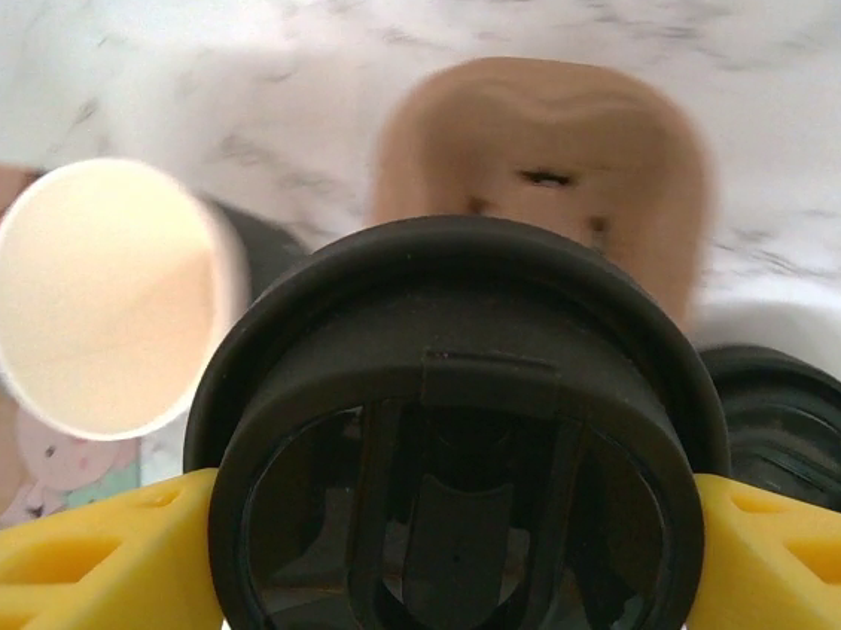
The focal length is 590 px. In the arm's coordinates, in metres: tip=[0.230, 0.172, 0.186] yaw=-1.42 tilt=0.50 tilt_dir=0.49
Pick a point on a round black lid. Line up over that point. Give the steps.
Round black lid: pixel (459, 408)
Spot straight below the gripper: (453, 500)
Error right in the image ≈ 0.005 m
Error up in the image ≈ 0.018 m
Image right, in the arm's axes = (cos(yaw), sin(yaw)) = (cos(-1.42), sin(-1.42)) = (0.150, -0.989)
Image up, in the arm's axes = (-sin(yaw), cos(yaw)) = (0.989, 0.150)
Move = error right × image right + error up × image up = 0.005 × (0.150, -0.989) + 0.018 × (0.989, 0.150) = (0.019, -0.002) m
Target = tip + move = (0.230, 0.172) + (0.019, -0.002) = (0.249, 0.170) m
Distance to move = √(0.019² + (-0.002)²) = 0.019 m
Already lined up (within 0.02 m)? 0.019 < 0.02, so yes
